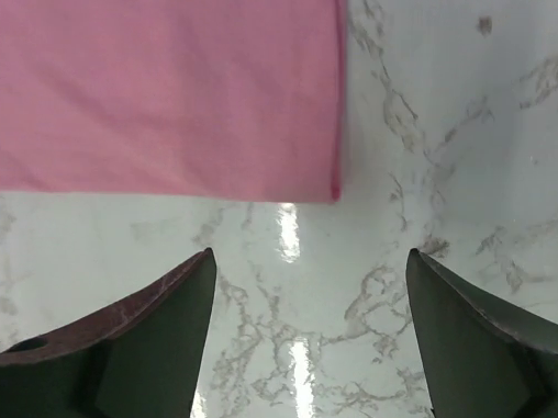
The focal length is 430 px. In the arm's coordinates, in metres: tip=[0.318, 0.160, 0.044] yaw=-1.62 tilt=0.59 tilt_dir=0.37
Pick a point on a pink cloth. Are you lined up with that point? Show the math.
Pink cloth: at (137, 65)
Going straight down, the gripper lands at: (331, 227)
Error right in the picture ≈ -0.081 m
Error up in the picture ≈ 0.065 m
Picture right, in the arm's axes = (cos(yaw), sin(yaw)) = (cos(-1.62), sin(-1.62)) = (-0.049, -0.999)
Picture up, in the arm's axes = (-sin(yaw), cos(yaw)) = (0.999, -0.049)
Move = error right × picture right + error up × picture up = -0.081 × (-0.049, -0.999) + 0.065 × (0.999, -0.049) = (0.069, 0.078) m
Goal = tip + move = (0.318, 0.160) + (0.069, 0.078) = (0.387, 0.238) m
Distance to move = √(0.069² + 0.078²) = 0.104 m
Lined up (within 0.02 m)? 0.104 ≥ 0.02, so no
